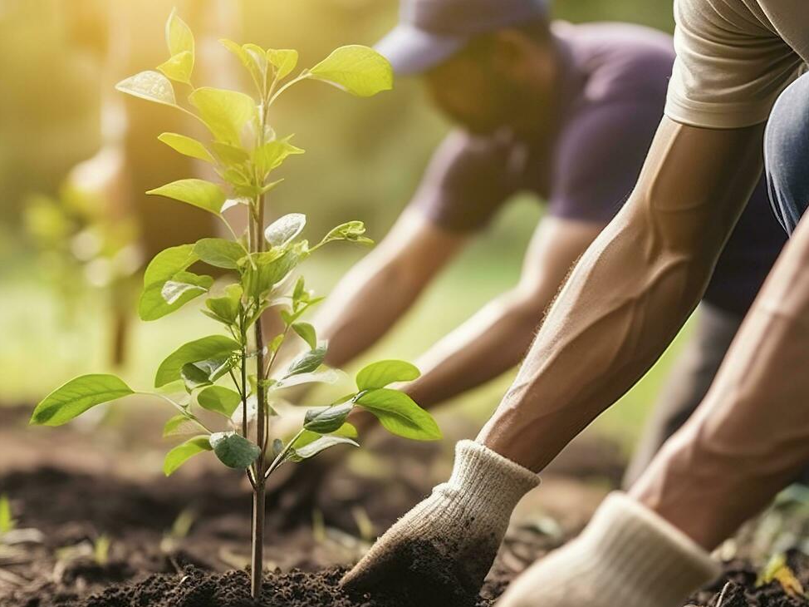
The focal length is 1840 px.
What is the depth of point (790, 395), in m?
1.161
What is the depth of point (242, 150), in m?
1.355
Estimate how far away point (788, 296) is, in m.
1.164
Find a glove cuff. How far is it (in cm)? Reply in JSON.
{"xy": [644, 552], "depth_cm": 116.7}
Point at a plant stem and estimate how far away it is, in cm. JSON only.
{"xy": [261, 388], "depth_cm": 138.7}
